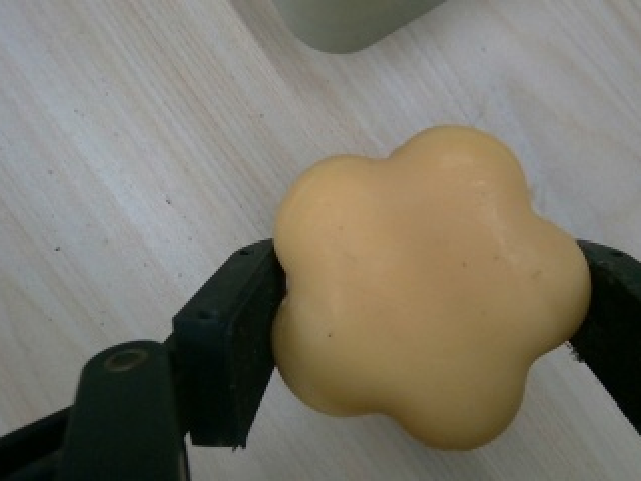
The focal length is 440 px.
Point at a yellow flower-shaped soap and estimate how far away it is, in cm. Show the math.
Position in the image: (437, 279)
Endpoints: (429, 443), (435, 129)
Size in the image = sqrt((435 - 429)^2 + (443 - 129)^2) = 314 px
Real size ≈ 5.6 cm
Distance = focal length * real size / size in the image = 440 * 5.6 / 314 = 7.8 cm
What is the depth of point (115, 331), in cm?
14.0
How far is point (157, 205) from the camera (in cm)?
14.4
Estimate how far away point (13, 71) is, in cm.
14.2
